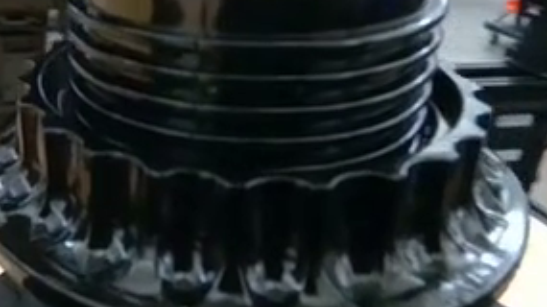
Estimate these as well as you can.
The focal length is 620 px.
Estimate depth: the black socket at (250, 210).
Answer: About 6.1 centimetres.
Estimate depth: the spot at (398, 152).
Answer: About 7.2 centimetres.
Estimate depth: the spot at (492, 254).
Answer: About 7.0 centimetres.
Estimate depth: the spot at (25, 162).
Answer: About 7.0 centimetres.
